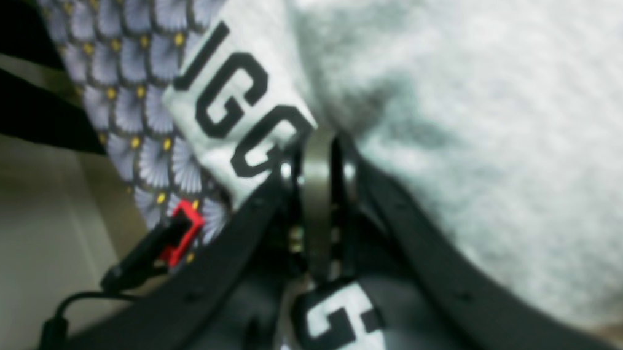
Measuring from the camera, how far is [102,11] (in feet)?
0.66

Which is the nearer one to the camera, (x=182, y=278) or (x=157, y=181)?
(x=182, y=278)

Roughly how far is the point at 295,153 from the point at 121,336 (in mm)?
63

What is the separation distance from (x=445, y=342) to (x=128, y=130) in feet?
0.62

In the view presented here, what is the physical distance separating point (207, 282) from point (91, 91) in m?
0.19

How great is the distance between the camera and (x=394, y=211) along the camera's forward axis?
0.08 metres

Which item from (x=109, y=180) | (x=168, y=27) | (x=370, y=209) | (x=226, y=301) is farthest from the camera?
(x=109, y=180)

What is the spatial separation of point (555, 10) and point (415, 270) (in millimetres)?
94

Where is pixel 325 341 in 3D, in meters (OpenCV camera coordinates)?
(0.005, 0.062, 0.123)

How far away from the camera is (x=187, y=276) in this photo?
6.4 centimetres

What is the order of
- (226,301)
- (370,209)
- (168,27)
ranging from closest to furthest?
(226,301), (370,209), (168,27)

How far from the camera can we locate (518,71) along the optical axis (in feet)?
0.33

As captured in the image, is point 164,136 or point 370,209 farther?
point 164,136

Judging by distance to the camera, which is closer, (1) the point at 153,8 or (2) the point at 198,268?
(2) the point at 198,268

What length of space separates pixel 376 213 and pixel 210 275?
0.04 m

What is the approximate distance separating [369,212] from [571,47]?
79 millimetres

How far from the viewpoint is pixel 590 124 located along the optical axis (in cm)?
9.2

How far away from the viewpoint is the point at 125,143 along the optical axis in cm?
18.9

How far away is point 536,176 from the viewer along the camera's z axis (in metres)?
0.10

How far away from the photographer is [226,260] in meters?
0.07

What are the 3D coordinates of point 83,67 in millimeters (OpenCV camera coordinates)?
(-133, -63, 207)

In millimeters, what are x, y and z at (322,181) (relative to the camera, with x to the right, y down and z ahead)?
(3, 2, 93)

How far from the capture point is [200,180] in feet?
0.55
